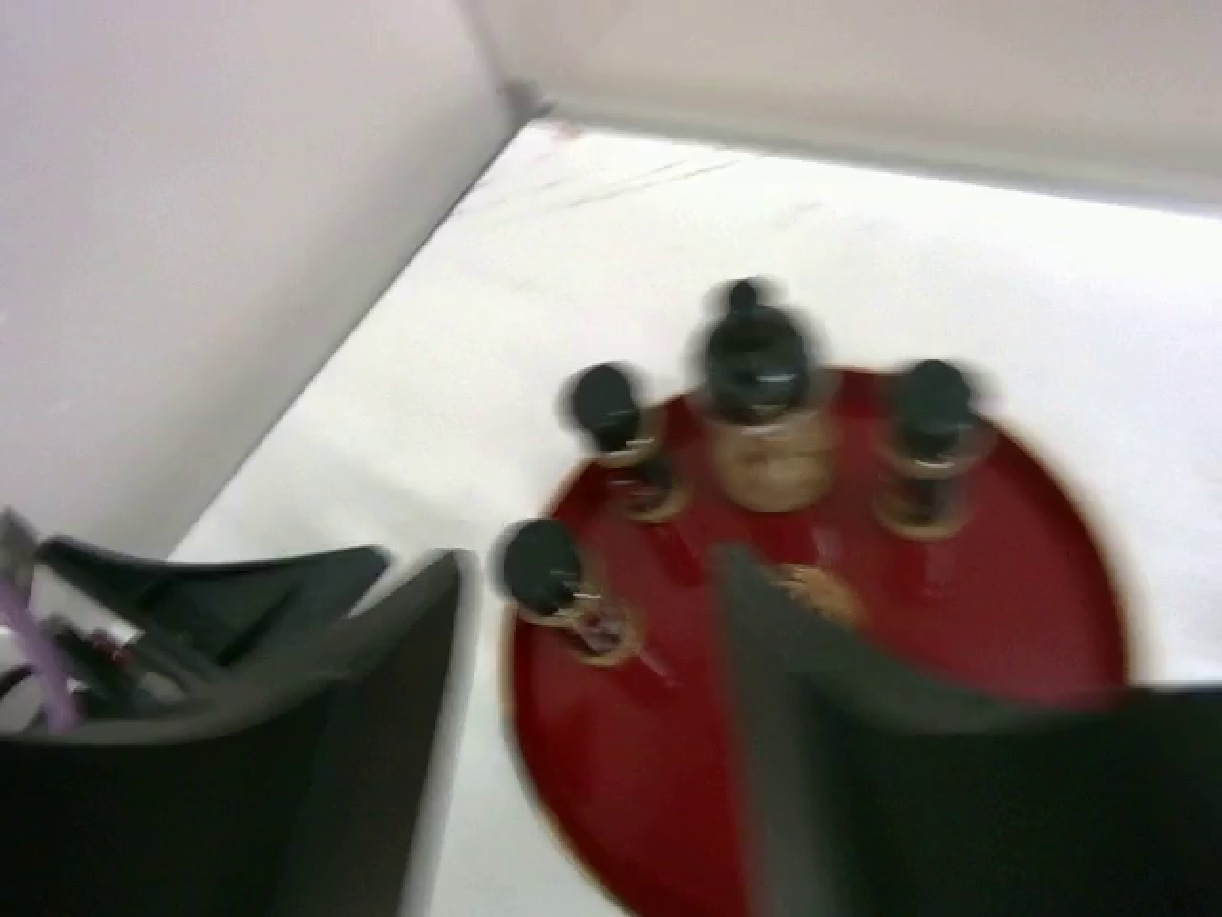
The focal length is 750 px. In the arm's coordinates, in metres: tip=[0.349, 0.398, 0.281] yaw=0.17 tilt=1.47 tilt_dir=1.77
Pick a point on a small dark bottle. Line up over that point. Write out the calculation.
Small dark bottle: pixel (621, 428)
Going straight down, the gripper lands at: (765, 796)
Error right in the image: about -0.039 m
Error up in the image: about 0.153 m
Image right, in the arm's axes = (cos(yaw), sin(yaw)) = (cos(0.17), sin(0.17)) = (0.986, 0.169)
Image up, in the arm's axes = (-sin(yaw), cos(yaw)) = (-0.169, 0.986)
Move = error right * image right + error up * image up = -0.039 * (0.986, 0.169) + 0.153 * (-0.169, 0.986) = (-0.064, 0.144) m
Target = tip + move = (0.349, 0.398) + (-0.064, 0.144) = (0.285, 0.542) m
Distance to move = sqrt((-0.064)^2 + 0.144^2) = 0.158 m
Already lined up (within 0.02 m)? 0.158 >= 0.02, so no
